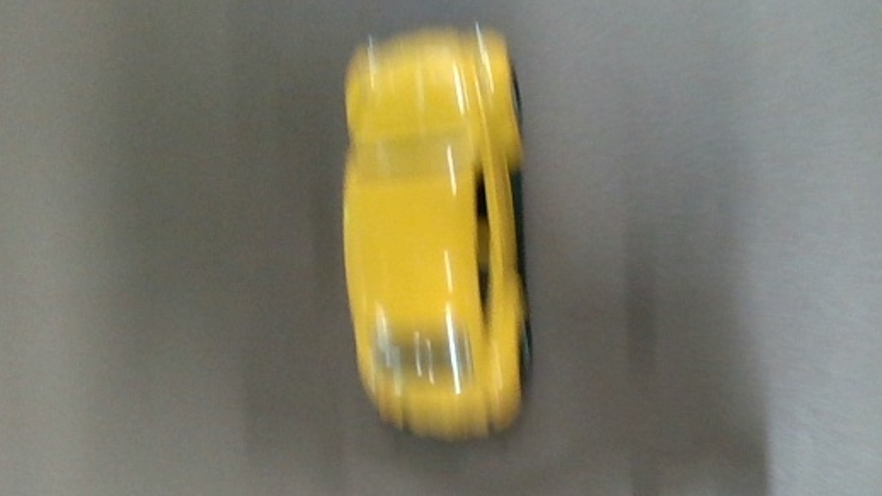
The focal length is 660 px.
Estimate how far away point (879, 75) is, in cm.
16.9
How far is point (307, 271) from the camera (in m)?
0.20
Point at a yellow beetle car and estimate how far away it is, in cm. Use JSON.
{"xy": [431, 186], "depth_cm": 15.5}
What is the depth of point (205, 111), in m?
0.20
